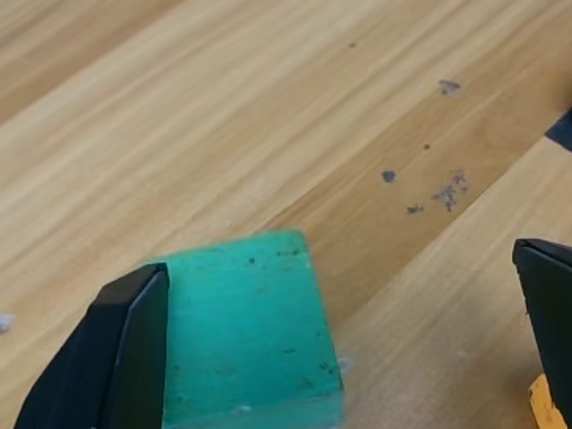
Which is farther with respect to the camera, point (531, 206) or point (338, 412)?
point (531, 206)

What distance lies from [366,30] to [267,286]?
12.9cm

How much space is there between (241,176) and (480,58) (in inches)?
3.67

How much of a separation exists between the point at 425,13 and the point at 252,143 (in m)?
0.08

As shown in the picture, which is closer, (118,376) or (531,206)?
(118,376)

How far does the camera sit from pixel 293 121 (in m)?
0.21

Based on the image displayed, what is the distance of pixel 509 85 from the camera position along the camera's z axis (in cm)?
21.2

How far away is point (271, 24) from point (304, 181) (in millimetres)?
72

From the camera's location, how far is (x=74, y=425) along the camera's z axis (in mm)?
75

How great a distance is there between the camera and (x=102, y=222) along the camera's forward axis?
19.5 centimetres

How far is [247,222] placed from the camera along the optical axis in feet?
0.63

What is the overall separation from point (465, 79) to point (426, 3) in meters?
0.04

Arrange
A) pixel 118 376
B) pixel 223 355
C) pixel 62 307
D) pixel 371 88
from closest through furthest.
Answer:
pixel 118 376 < pixel 223 355 < pixel 62 307 < pixel 371 88

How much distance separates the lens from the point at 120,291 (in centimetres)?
10.5

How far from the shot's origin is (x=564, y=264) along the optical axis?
0.339ft

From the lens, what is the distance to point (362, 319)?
0.17 m

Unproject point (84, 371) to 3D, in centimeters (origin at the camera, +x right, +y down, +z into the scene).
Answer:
(-2.8, 2.2, 8.4)

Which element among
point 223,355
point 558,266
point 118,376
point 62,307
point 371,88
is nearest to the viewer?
point 118,376

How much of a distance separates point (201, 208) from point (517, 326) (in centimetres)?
9.9

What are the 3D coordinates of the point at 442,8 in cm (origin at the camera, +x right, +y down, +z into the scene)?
(5.7, -7.5, 23.2)

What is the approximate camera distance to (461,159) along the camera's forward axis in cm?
19.8

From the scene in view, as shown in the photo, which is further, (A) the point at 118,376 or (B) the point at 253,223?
(B) the point at 253,223

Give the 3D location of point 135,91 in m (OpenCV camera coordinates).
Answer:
(-0.053, -0.044, 0.222)
